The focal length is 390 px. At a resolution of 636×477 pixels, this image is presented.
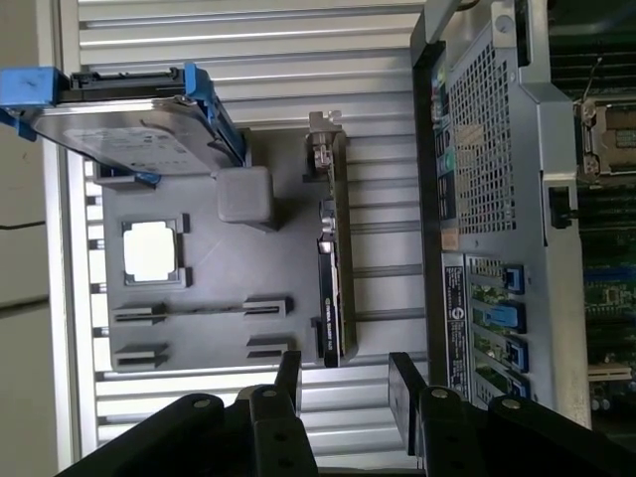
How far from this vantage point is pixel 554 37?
333mm

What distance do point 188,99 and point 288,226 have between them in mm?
162

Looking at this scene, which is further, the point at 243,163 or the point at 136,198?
the point at 136,198

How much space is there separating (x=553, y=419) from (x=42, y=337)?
1.42 m

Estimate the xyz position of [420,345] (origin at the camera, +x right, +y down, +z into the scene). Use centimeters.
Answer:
(9.2, 9.2, 35.2)

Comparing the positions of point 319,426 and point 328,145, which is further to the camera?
point 319,426

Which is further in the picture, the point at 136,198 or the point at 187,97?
the point at 136,198

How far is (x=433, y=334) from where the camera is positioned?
335mm

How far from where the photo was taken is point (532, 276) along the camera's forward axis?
0.640 ft

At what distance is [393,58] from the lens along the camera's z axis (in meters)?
0.35

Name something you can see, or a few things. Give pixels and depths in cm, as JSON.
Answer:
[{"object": "narrow memory stick", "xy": [200, 310], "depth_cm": 34.3}, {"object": "gpu", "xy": [331, 279], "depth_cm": 27.1}, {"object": "silver hard drive", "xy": [128, 120], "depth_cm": 21.3}, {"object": "grey tray", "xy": [272, 327], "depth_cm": 34.5}, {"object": "square processor chip", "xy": [151, 247], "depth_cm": 32.9}]

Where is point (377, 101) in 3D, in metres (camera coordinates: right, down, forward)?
(0.053, -0.127, 0.354)

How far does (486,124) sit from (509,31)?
2.08 inches

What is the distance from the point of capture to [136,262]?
1.078 feet

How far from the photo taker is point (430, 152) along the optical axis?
33.2 centimetres

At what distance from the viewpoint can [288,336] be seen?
13.59 inches

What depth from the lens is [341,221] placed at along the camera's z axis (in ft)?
1.12

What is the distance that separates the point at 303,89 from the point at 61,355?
32.4 centimetres
